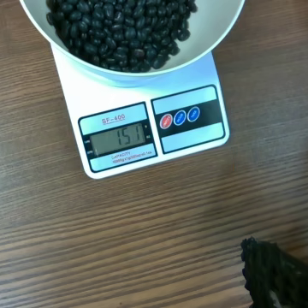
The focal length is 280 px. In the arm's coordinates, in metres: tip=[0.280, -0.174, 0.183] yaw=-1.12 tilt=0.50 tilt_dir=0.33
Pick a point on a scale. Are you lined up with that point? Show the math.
Scale: pixel (151, 128)
Where the gripper would land: (109, 194)
Error right in the image ≈ 0.041 m
Error up in the image ≈ 0.066 m
Image right, in the arm's axes = (cos(yaw), sin(yaw)) = (cos(-1.12), sin(-1.12)) = (0.436, -0.900)
Image up, in the arm's axes = (-sin(yaw), cos(yaw)) = (0.900, 0.436)
Move = error right × image right + error up × image up = 0.041 × (0.436, -0.900) + 0.066 × (0.900, 0.436) = (0.077, -0.008) m
New position = tip + move = (0.280, -0.174) + (0.077, -0.008) = (0.357, -0.182) m
Length of the move = √(0.077² + (-0.008)²) = 0.077 m
Lined up (within 0.02 m)? 0.077 ≥ 0.02, so no
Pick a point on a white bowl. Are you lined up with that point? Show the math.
White bowl: pixel (222, 33)
Where the gripper would land: (109, 194)
Error right in the image ≈ 0.075 m
Error up in the image ≈ 0.124 m
Image right, in the arm's axes = (cos(yaw), sin(yaw)) = (cos(-1.12), sin(-1.12)) = (0.436, -0.900)
Image up, in the arm's axes = (-sin(yaw), cos(yaw)) = (0.900, 0.436)
Move = error right × image right + error up × image up = 0.075 × (0.436, -0.900) + 0.124 × (0.900, 0.436) = (0.144, -0.013) m
New position = tip + move = (0.280, -0.174) + (0.144, -0.013) = (0.424, -0.187) m
Length of the move = √(0.144² + (-0.013)²) = 0.145 m
Lined up (within 0.02 m)? 0.145 ≥ 0.02, so no
